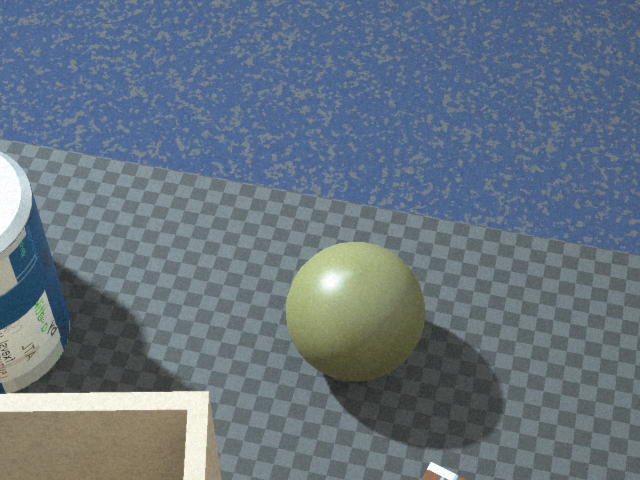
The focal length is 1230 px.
Input: Range to the ball at (x=355, y=311)?
1. 29.0cm 2. 55.5cm
Output: 2
Input: what depth is the point at (x=387, y=362) at
1. 262.0cm 2. 56.9cm 3. 562.4cm 4. 122.0cm
Output: 2
Input: Tell me how far into the scene the point at (x=340, y=228) sits, measured from the camera.
1. 36.7cm 2. 66.0cm
Output: 2
Input: Check which of the point at (x=305, y=72) and the point at (x=59, y=333) is farther from the camera.
1. the point at (x=305, y=72) 2. the point at (x=59, y=333)
Output: 1
Input: Say which is more distant from the camera: the point at (x=569, y=128) or the point at (x=14, y=384).
1. the point at (x=14, y=384) 2. the point at (x=569, y=128)
Output: 2
Input: How far is the point at (x=139, y=441) from where the picture was taken?
1. 74.7cm 2. 42.0cm
Output: 2
Input: For the log: distance between the ball at (x=355, y=311) and the point at (x=387, y=362)?
Output: 3.2cm
